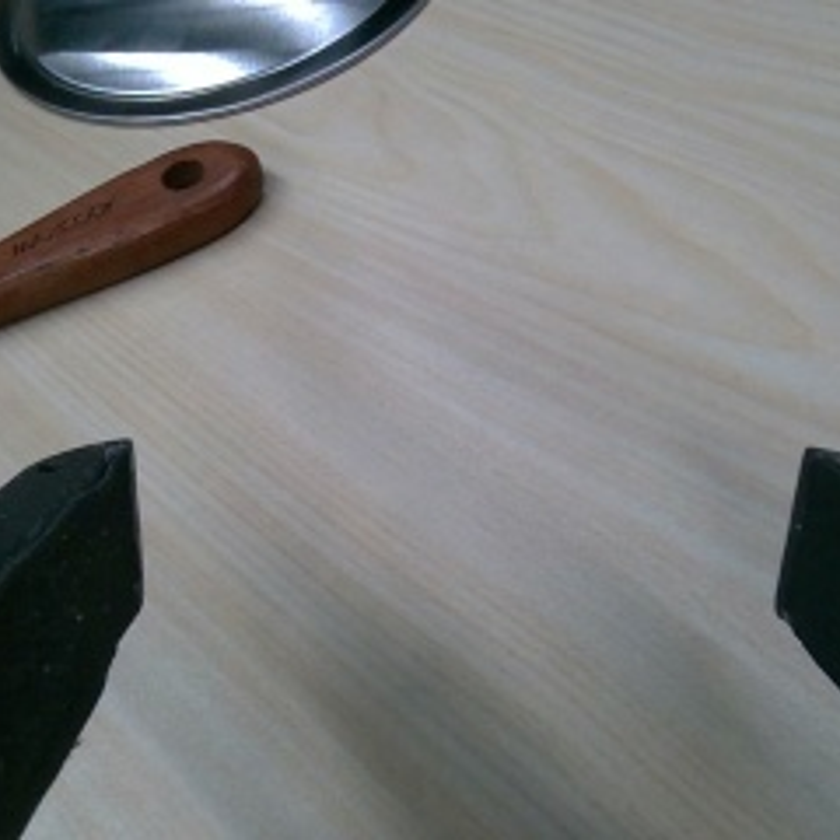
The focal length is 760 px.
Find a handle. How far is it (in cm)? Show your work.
Location: (166, 208)
Opposite edges: (5, 240), (38, 310)
Apparent span = √((38 − 5)² + (310 − 240)²) = 77 px
Real span ≈ 1.7 cm
Distance = focal length × real span ÷ apparent span = 760 × 1.7 ÷ 77 = 16.8 cm
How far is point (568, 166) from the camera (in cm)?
17.6
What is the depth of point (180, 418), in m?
0.16
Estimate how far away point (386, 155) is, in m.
0.19
